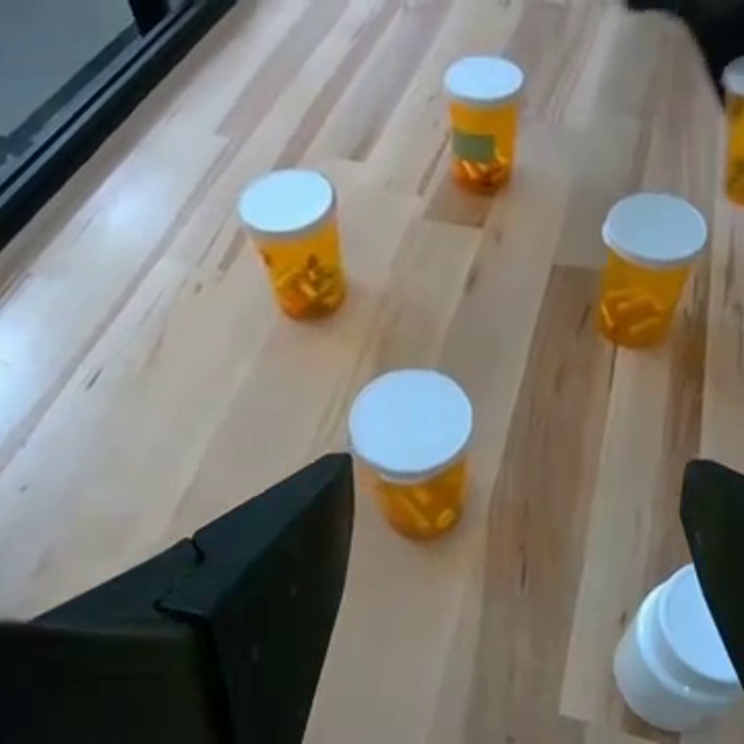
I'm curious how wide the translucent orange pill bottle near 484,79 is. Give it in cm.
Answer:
Around 3.9 cm, I'd say.
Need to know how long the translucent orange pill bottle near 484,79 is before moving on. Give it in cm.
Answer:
I'd put the translucent orange pill bottle near 484,79 at 7.6 cm.
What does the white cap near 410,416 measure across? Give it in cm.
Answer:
4.4 cm wide.
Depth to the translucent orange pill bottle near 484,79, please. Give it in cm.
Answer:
It's 37.3 cm away.
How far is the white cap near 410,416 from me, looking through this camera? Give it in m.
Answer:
The depth is 0.242 m.
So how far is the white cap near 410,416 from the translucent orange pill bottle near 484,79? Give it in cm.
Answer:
That's roughly 22.5 cm.
